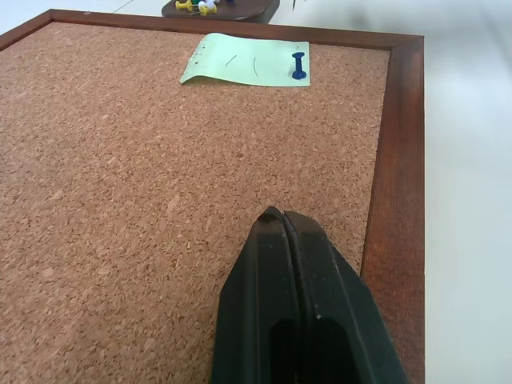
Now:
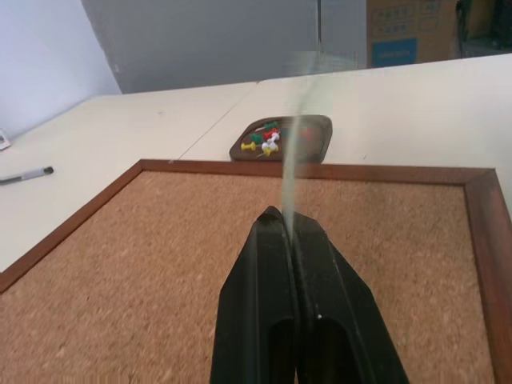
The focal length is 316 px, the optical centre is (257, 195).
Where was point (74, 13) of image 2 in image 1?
out of view
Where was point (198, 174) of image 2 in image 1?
[118, 27]
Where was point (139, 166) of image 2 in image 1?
[48, 16]
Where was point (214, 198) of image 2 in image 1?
[133, 50]
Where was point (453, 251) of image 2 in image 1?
[365, 101]
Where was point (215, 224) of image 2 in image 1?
[130, 72]
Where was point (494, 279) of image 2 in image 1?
[394, 121]
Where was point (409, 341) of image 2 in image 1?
[305, 167]
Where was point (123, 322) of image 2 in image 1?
[15, 155]
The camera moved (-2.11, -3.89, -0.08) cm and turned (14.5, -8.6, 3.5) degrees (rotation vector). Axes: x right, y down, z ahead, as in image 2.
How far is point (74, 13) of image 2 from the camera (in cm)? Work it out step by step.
Same point in image 1: out of view, so can't triangulate
Estimated depth ≈ 65.1 cm
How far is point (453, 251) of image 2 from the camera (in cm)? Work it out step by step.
Same point in image 1: (365, 101)
Lens distortion: small
Corrected for the turn = (365, 101) rotated by (-14.5, 8.6, -3.5) degrees = (411, 173)
Shift in y = 173 − 251 = -78 px
Pixels from centre = 173 − 195 = -22 px
Depth = (focal length × move down − pixels from centre × move ahead) ÷ shift = (316 × (-3.89) − (-22) × (-0.08)) ÷ (-78) = (-1229.24 − 1.76) ÷ (-78) = -1231 ÷ (-78) = 15.8 cm
